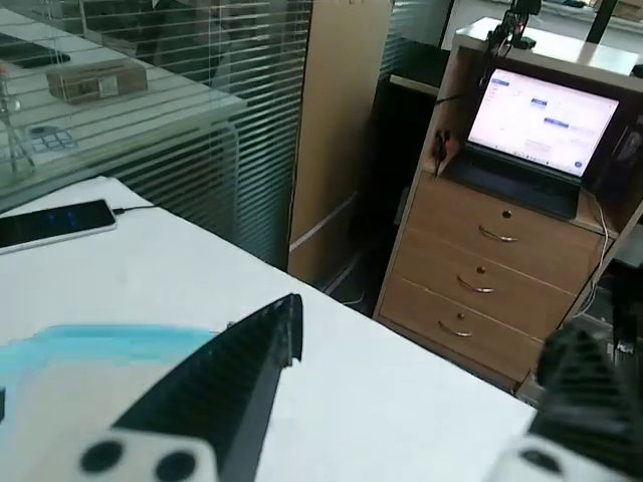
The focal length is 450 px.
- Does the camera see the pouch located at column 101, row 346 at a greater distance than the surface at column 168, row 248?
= No
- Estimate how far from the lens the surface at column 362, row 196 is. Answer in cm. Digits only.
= 184.3
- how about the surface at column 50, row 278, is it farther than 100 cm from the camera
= No
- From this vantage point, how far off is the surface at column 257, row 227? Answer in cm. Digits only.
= 132.9
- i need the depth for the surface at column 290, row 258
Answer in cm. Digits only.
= 151.9
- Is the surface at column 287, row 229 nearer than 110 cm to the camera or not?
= No
